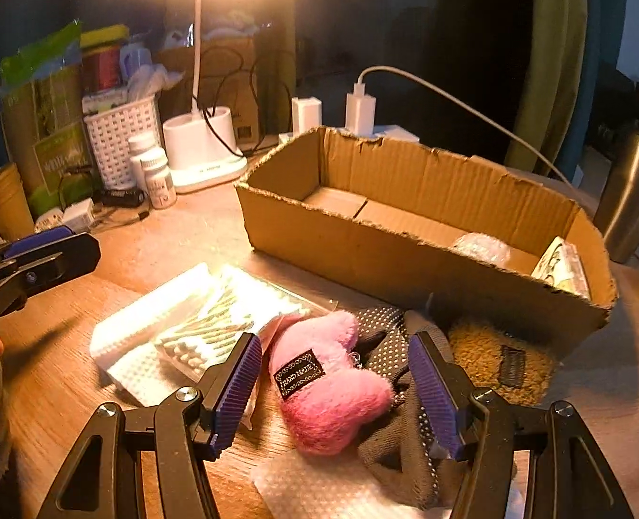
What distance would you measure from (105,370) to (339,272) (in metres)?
0.175

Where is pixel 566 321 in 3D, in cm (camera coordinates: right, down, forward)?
(13.8, 3.5, 11.7)

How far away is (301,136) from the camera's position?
0.247 metres

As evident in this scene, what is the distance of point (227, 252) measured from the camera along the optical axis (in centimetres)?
23.9

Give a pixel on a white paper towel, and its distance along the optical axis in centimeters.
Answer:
(338,508), 10.2 centimeters

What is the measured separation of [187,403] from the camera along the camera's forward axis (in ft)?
0.231

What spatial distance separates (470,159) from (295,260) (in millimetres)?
168

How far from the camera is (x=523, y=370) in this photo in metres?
0.120

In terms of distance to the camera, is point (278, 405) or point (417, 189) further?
point (417, 189)

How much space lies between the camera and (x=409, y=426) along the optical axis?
104 mm

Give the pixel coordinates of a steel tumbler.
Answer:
(637, 191)

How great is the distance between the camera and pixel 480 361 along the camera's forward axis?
129mm

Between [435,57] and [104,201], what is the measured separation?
79.4 centimetres

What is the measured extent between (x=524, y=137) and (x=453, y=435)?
898mm

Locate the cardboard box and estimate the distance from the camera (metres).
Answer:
[386, 258], 0.162 metres

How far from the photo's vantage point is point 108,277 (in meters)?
0.215

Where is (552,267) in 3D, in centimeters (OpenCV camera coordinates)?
(16.1, 0.5, 15.5)

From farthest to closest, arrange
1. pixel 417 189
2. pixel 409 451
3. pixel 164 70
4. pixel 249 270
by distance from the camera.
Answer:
pixel 164 70 > pixel 417 189 > pixel 249 270 > pixel 409 451

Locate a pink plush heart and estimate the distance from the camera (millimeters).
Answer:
(326,387), 119 millimeters

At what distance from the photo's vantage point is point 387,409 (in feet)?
0.377

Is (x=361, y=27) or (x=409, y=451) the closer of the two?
(x=409, y=451)
